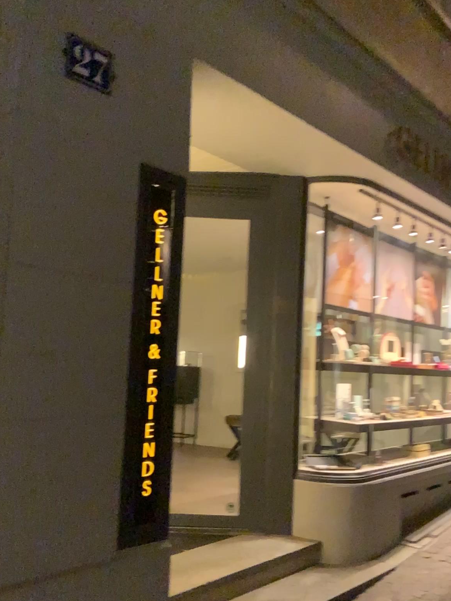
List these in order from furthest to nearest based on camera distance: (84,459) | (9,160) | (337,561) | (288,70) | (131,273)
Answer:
(337,561) > (288,70) > (131,273) > (84,459) > (9,160)

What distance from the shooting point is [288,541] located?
3.87 metres

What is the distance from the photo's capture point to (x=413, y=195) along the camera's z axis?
14.9 feet

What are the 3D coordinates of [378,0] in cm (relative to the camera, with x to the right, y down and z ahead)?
(100, -197, 413)

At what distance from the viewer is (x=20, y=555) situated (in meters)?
1.93

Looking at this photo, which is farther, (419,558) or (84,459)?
(419,558)

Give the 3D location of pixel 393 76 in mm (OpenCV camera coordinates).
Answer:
(1130, -1516, 4241)

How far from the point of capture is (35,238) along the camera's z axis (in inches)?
79.5

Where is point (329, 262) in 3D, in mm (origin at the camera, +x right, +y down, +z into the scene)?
(787, -292, 4750)

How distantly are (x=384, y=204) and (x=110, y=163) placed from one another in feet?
9.22

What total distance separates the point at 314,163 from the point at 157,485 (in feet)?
7.50

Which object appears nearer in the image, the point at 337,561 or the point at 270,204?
the point at 337,561

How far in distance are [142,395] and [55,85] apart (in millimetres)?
1151

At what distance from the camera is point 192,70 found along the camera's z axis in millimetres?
2666

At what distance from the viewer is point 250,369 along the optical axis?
4.05 meters

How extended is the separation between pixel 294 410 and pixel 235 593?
4.43 feet

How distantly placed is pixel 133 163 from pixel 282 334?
2.06 meters

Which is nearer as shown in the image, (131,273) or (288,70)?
(131,273)

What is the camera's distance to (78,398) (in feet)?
6.99

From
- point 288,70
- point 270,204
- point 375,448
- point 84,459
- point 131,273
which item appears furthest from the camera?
point 375,448

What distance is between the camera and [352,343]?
4898 mm

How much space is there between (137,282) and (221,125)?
1.29 meters

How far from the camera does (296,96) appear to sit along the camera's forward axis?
331cm
